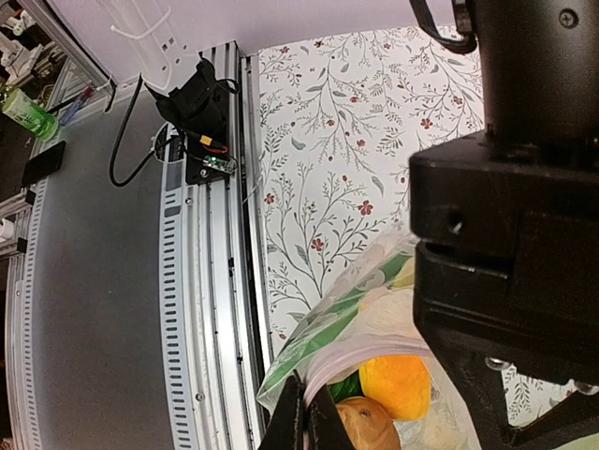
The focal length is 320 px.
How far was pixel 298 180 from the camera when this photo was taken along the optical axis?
1.413 ft

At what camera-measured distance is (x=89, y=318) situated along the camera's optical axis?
0.42 m

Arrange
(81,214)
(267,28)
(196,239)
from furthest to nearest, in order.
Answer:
(267,28) → (81,214) → (196,239)

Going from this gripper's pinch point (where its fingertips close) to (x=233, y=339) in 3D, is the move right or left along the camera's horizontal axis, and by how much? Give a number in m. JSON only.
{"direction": "left", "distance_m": 0.085}

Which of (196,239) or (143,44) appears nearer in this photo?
(143,44)

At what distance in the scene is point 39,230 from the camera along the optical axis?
0.51 m

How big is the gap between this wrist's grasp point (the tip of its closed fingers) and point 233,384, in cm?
31.3

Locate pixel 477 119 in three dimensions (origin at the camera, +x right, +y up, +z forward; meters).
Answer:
(0.268, 0.156, 0.415)

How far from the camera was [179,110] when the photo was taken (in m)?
0.37

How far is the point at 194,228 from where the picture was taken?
0.43 m

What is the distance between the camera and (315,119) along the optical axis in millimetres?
459

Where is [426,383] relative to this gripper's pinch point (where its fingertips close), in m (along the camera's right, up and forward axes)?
(0.091, -0.066, 0.109)

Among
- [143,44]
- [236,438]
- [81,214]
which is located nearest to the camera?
[143,44]

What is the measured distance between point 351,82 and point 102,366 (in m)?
0.59

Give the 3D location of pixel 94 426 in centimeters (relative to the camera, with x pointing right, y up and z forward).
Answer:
(-32.7, -32.1, 36.0)

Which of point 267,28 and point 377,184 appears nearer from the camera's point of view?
point 377,184

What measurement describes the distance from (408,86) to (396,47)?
99 mm

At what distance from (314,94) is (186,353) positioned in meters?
0.42

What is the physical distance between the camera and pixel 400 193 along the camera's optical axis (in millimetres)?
399

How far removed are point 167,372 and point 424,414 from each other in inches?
12.92

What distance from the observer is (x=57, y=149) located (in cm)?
56.2

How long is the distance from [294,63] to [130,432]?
65.0 cm

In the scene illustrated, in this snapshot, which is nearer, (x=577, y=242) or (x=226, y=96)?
(x=577, y=242)

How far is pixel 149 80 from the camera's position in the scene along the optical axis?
0.32 meters

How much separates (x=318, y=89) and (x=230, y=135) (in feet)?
0.52

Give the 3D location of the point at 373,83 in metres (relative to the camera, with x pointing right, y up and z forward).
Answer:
(0.116, 0.220, 0.465)

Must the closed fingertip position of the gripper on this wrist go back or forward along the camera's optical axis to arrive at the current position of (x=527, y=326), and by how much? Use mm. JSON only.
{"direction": "back", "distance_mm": 50}
